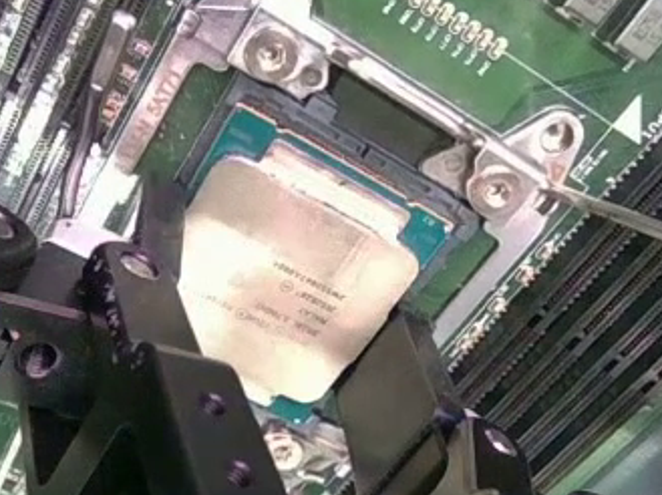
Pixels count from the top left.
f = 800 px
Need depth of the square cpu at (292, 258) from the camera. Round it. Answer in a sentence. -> The square cpu at (292, 258) has a depth from the camera of 15 cm.
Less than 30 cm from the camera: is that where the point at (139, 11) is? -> Yes.
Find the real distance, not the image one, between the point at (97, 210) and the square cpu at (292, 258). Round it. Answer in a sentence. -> The direct distance between the point at (97, 210) and the square cpu at (292, 258) works out to 4 cm.
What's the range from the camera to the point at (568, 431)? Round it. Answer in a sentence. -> The point at (568, 431) is at a depth of 18 cm.
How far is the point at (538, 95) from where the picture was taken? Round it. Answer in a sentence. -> From the viewpoint of this photo, the point at (538, 95) is 15 cm away.
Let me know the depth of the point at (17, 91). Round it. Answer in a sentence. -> The picture puts the point at (17, 91) at a depth of 13 cm.
